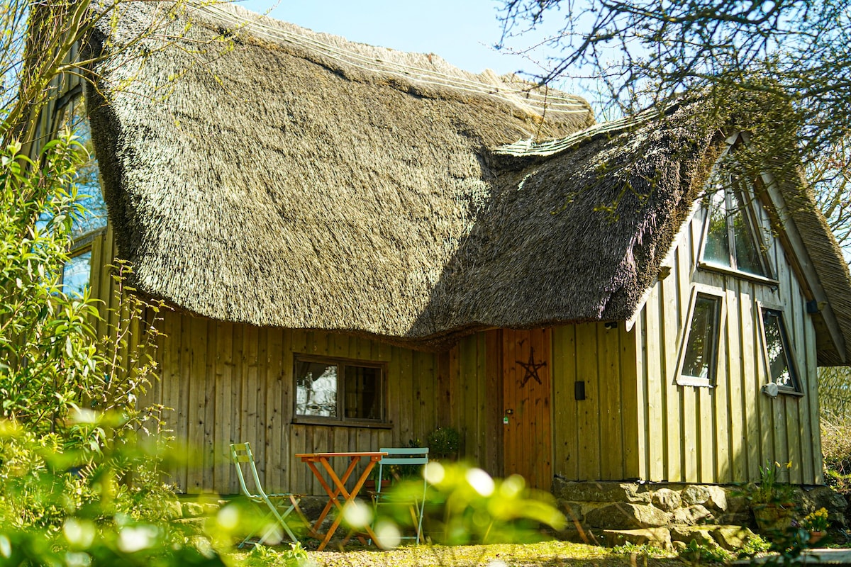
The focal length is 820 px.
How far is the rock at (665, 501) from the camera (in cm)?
795.3
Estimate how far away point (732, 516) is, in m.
8.383
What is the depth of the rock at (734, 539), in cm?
796.5
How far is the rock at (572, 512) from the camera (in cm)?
813.3
